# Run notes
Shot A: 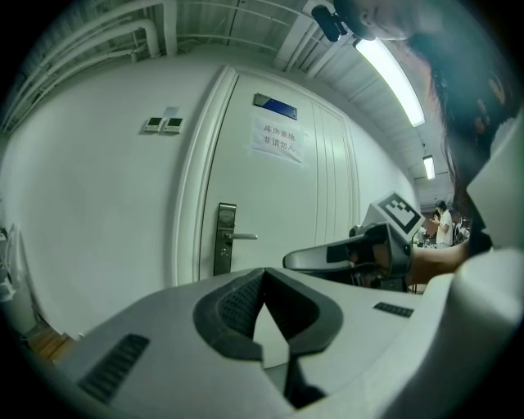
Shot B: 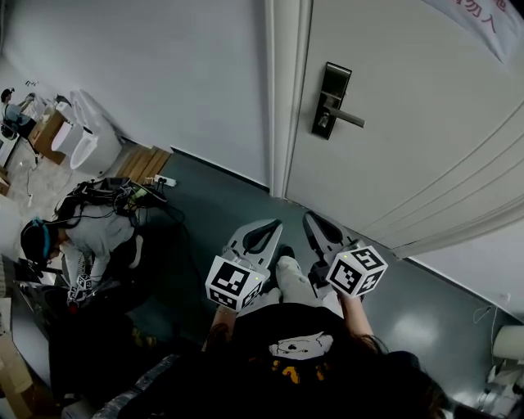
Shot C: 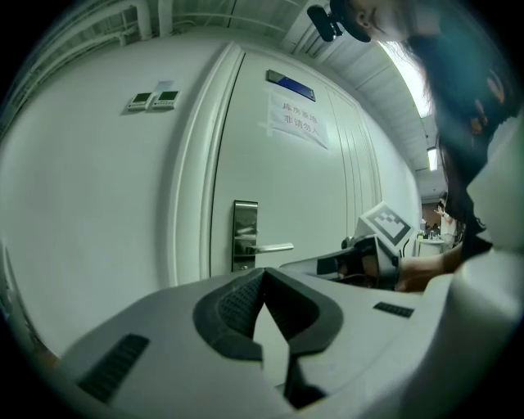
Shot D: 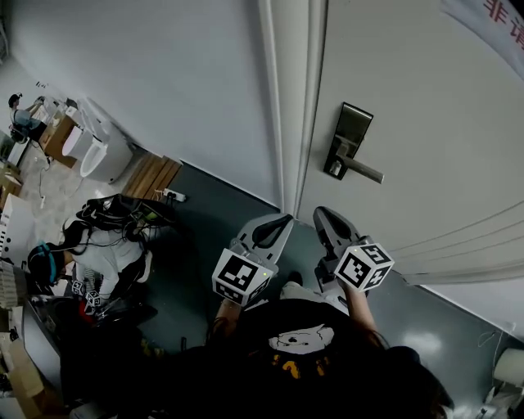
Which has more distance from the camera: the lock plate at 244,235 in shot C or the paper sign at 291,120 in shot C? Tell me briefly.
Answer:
The paper sign, by depth.
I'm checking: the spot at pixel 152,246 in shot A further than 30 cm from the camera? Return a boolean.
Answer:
true
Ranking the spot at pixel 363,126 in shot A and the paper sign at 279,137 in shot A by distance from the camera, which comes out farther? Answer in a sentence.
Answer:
The spot at pixel 363,126 in shot A is farther.
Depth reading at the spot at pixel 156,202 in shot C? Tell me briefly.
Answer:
Roughly 26.5 cm.
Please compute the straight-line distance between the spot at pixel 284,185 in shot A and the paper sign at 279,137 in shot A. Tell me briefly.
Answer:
Just about 26.5 cm.
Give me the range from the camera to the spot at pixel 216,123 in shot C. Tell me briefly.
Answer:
Maybe 33.3 cm.
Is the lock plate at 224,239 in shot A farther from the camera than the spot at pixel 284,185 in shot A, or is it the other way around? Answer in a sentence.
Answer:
The spot at pixel 284,185 in shot A lies farther out.
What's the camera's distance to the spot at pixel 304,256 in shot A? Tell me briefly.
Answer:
Roughly 13.3 cm.
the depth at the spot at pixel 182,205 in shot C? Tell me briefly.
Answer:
Depth: 27.6 cm.
